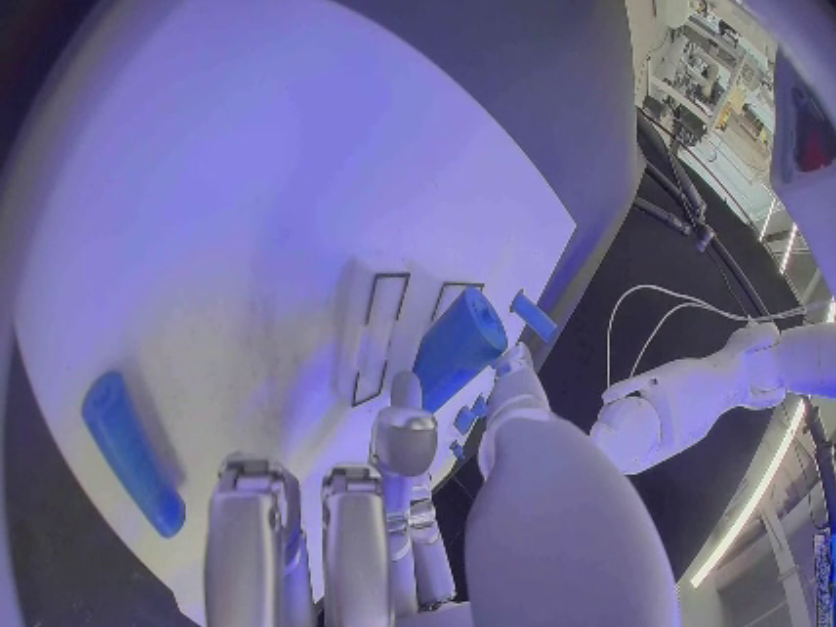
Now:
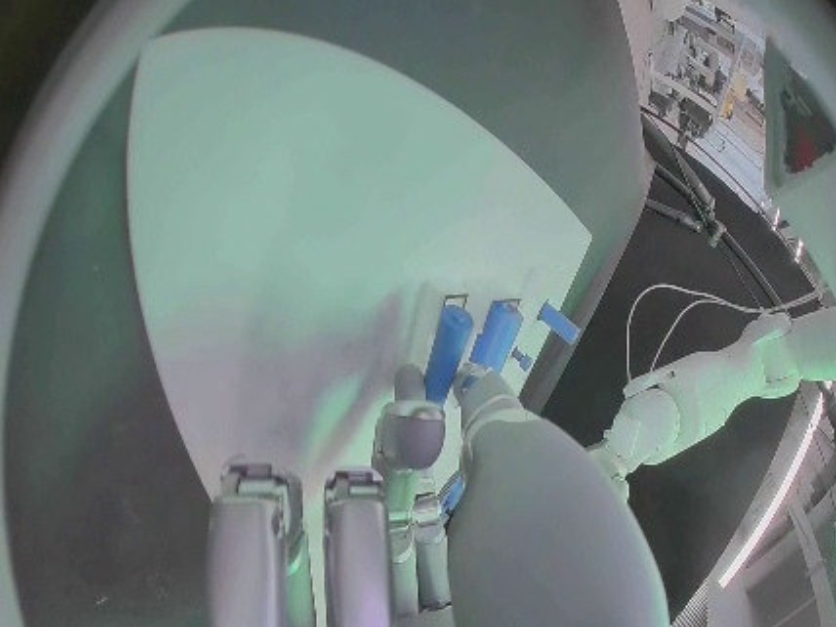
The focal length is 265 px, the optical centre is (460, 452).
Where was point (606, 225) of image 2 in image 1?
[592, 217]
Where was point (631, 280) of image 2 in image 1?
[615, 278]
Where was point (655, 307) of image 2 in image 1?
[638, 308]
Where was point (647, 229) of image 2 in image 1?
[634, 227]
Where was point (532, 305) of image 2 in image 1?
[504, 295]
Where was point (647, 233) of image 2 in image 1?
[634, 232]
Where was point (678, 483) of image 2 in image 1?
[654, 486]
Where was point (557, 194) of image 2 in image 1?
[537, 168]
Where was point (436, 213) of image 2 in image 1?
[368, 169]
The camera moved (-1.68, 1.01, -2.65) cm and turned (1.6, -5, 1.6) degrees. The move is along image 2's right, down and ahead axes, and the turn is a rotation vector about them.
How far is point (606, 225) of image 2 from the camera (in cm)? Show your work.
Match in image 1: (592, 217)
Lens distortion: too large to triangulate
Depth by eye ~ 29.8 cm
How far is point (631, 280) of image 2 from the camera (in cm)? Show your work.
Match in image 1: (615, 278)
Lens distortion: too large to triangulate
Depth by eye ~ 57.0 cm
